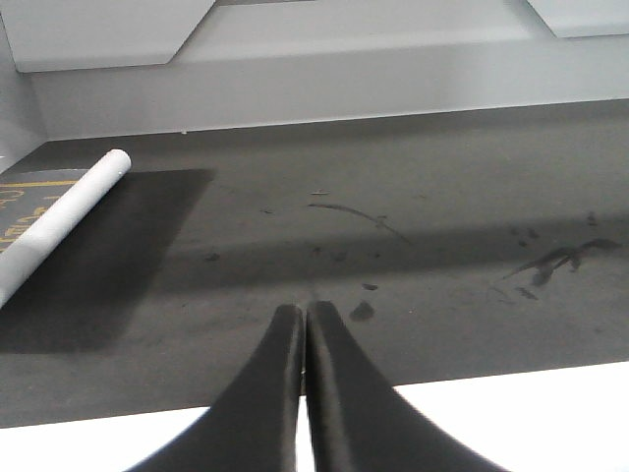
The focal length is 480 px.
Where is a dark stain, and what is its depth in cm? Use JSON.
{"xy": [364, 312], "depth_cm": 39.5}
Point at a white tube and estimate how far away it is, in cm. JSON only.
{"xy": [31, 248], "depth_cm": 47.2}
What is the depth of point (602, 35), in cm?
96.5
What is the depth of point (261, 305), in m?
0.413
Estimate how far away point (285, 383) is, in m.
0.081
